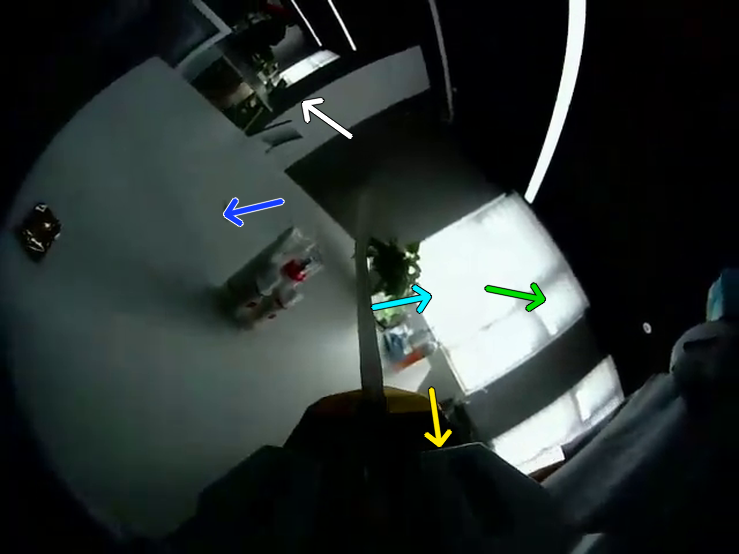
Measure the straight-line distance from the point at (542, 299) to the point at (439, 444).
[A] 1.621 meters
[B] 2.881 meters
[B]

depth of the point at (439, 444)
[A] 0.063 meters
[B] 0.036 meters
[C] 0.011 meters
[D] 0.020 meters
[A]

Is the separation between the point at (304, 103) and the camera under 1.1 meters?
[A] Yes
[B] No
[B]

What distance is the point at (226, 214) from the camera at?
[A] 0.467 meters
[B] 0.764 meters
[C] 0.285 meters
[A]

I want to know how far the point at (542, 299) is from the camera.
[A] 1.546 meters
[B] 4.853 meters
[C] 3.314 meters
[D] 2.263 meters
[D]

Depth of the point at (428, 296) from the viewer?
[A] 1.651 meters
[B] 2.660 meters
[B]

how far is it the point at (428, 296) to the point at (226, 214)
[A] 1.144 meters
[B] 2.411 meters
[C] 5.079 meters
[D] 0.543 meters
[B]

